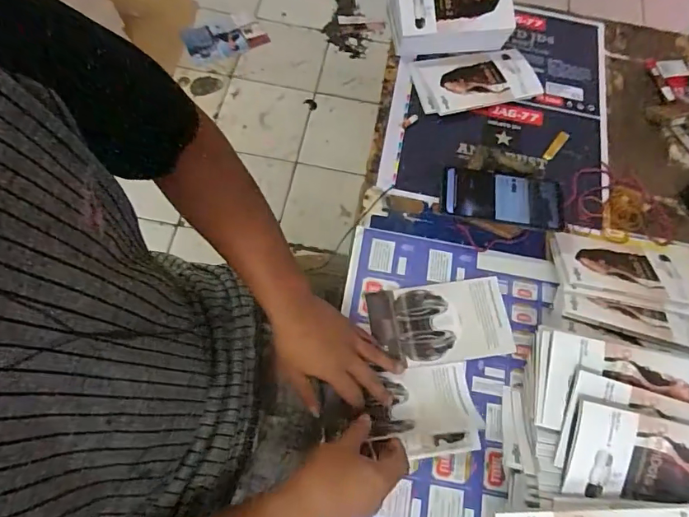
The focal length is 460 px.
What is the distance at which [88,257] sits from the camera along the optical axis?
0.957 ft

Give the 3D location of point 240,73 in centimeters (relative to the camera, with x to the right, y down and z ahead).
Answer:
(-38.1, -67.7, 169.4)

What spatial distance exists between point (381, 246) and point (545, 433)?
0.959 feet

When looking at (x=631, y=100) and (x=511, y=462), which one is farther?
(x=631, y=100)

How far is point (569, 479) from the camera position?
0.455 meters

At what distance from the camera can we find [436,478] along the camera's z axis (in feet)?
1.715

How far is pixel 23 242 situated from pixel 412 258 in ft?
1.515

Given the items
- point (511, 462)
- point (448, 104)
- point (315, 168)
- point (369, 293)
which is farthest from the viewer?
point (315, 168)

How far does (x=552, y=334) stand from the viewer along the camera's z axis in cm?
51.0

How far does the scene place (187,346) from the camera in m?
0.417

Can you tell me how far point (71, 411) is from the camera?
0.988ft

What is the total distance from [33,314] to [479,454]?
0.472 meters

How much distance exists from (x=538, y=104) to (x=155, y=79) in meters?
0.597

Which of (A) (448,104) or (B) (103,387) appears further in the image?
(A) (448,104)

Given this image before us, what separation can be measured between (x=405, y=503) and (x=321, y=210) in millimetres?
1089

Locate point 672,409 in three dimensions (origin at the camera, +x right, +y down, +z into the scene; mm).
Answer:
(326, 151, 461)

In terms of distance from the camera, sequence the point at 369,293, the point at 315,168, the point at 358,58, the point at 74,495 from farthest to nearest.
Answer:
1. the point at 358,58
2. the point at 315,168
3. the point at 369,293
4. the point at 74,495

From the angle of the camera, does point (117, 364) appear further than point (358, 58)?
No

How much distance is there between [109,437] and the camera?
1.105 ft

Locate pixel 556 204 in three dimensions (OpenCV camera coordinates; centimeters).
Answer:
(27.7, -7.0, 60.4)

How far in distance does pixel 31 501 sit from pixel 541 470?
0.439 metres

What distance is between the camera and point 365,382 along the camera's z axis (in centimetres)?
52.2

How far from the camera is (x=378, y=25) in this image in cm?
182.1
